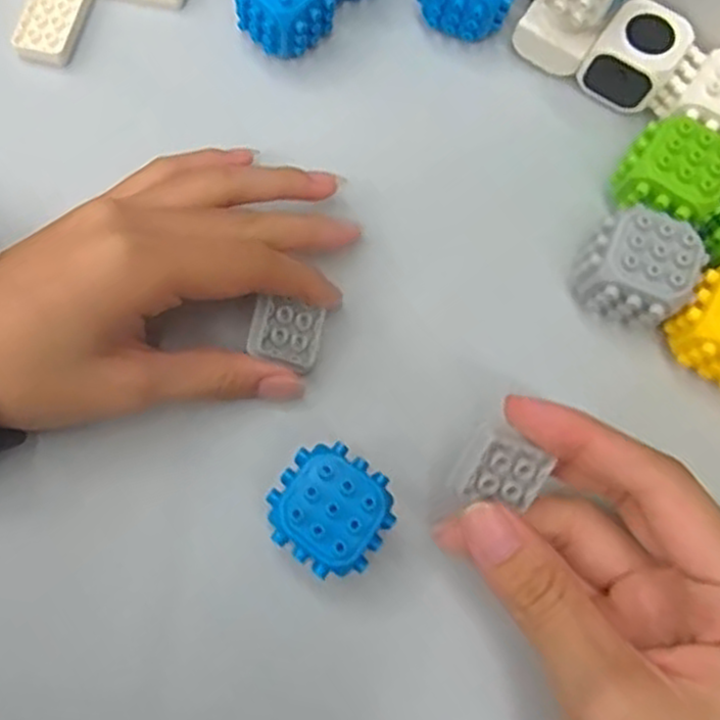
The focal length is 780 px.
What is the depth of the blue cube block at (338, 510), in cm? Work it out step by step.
Edge pixels: (282, 474), (379, 548)
Physical size ≈ 4.0 cm
Size in the image = √((379 − 282)² + (548 − 474)²) = 122 px
Depth = focal length × physical size ÷ size in the image = 780 × 4.0 ÷ 122 = 25.6 cm
